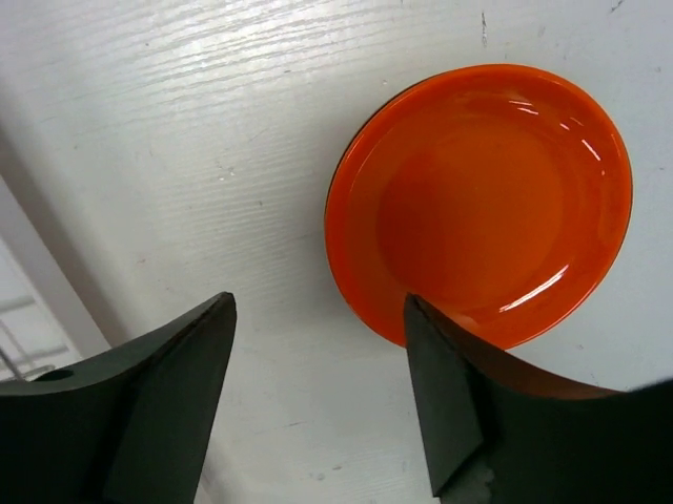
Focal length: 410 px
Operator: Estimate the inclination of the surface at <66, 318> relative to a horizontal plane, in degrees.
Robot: 81
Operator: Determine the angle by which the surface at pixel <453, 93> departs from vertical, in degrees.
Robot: 40
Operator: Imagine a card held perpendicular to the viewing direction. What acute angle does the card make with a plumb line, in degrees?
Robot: 68
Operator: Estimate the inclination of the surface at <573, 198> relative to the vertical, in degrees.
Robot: 57
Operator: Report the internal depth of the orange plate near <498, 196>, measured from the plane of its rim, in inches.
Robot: 1.0
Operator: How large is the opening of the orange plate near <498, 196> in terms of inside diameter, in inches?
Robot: 5.4
